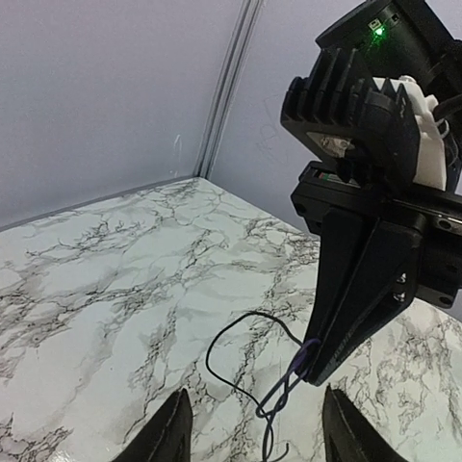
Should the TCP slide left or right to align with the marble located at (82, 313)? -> Left, I think.
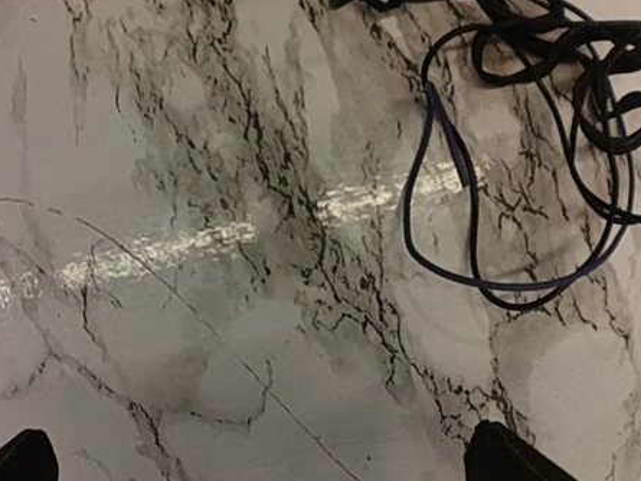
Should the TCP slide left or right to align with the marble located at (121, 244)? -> Left, I think.
